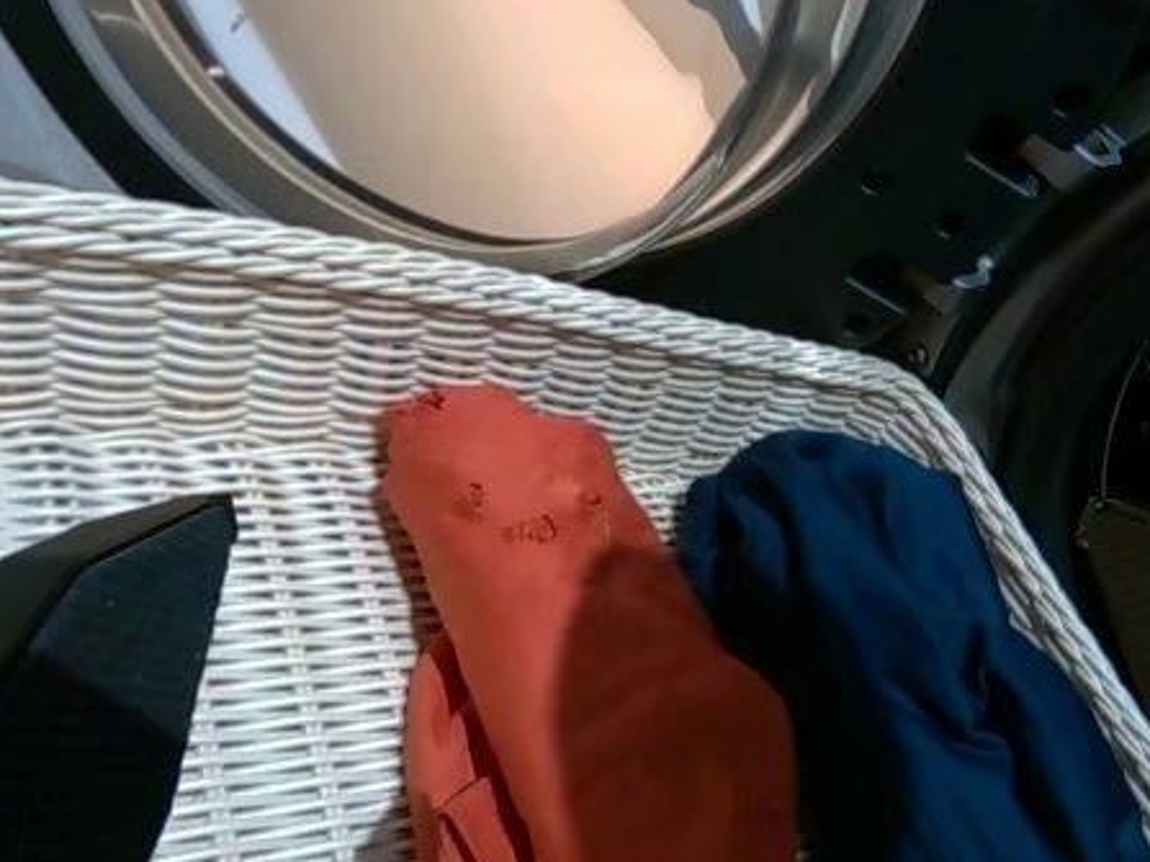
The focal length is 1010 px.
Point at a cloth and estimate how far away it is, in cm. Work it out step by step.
Pixel: (600, 768)
Endpoints: (410, 733), (777, 703)
Span in pixels = √((777 − 410)² + (733 − 703)²) = 368 px
True span ≈ 9.8 cm
Depth = focal length × true span / span in pixels = 1010 × 9.8 / 368 = 26.9 cm
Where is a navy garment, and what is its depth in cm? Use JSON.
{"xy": [973, 822], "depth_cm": 30.4}
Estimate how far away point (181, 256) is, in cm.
24.4
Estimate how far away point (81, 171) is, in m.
0.431
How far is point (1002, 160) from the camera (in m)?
0.342
